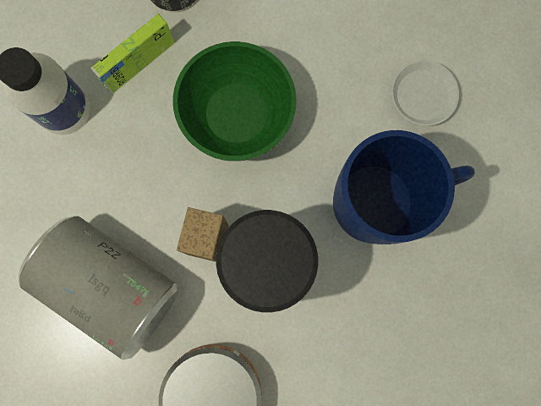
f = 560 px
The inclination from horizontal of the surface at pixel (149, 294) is 35°.
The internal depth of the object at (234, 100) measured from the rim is 3.8cm.
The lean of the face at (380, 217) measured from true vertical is 90°.
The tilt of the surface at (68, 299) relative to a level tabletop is 27°.
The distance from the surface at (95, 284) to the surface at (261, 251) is 13.5cm.
